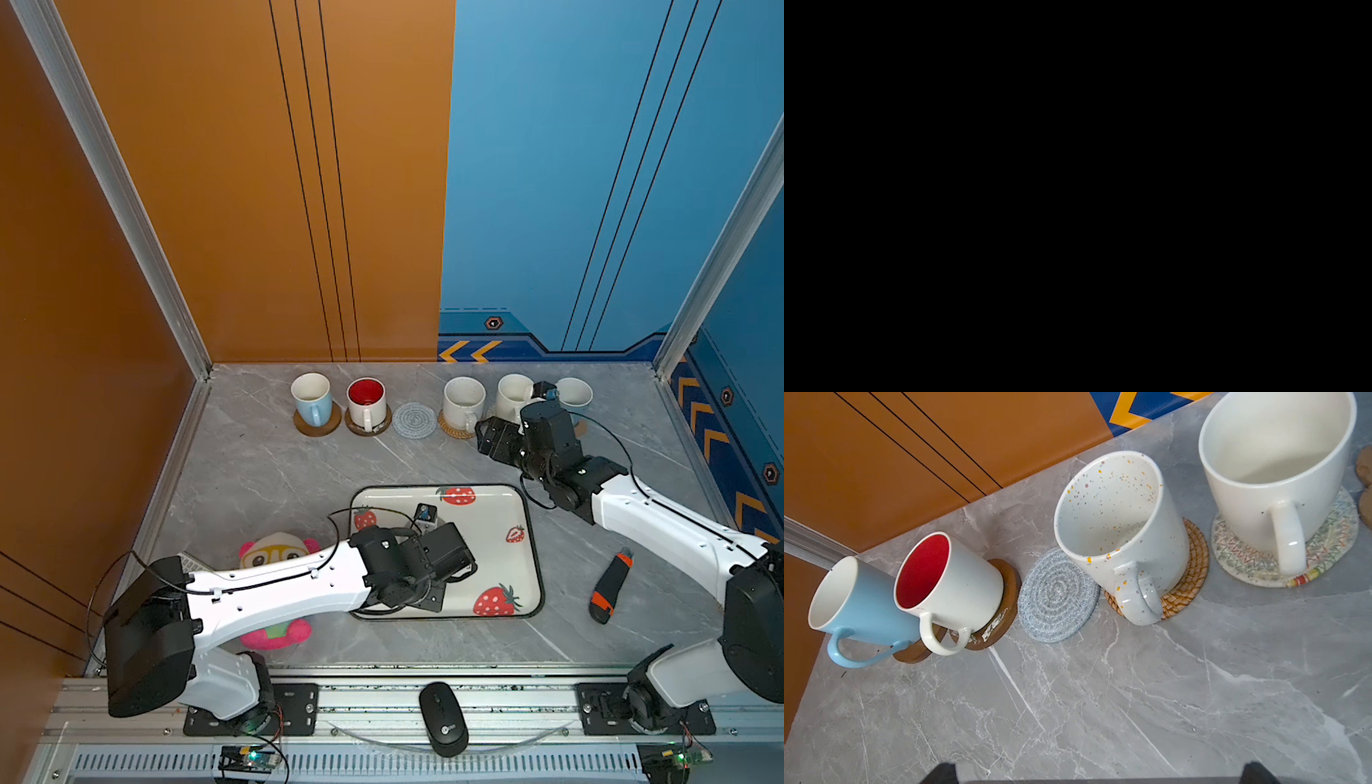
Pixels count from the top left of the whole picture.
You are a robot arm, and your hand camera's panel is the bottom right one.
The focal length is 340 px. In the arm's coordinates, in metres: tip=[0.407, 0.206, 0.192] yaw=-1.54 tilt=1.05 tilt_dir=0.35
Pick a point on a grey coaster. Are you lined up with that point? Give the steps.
Grey coaster: pixel (1058, 594)
Where the gripper would land if it went straight down: (1224, 780)
Error right in the picture ≈ -0.144 m
Error up in the picture ≈ 0.169 m
Picture right, in the arm's axes = (cos(yaw), sin(yaw)) = (cos(-1.54), sin(-1.54)) = (0.031, -1.000)
Picture up, in the arm's axes = (-sin(yaw), cos(yaw)) = (1.000, 0.031)
Move = error right × picture right + error up × picture up = -0.144 × (0.031, -1.000) + 0.169 × (1.000, 0.031) = (0.165, 0.149) m
Target = tip + move = (0.407, 0.206) + (0.165, 0.149) = (0.572, 0.355) m
Length of the move = √(0.165² + 0.149²) = 0.222 m
Lined up (within 0.02 m)? 0.222 ≥ 0.02, so no
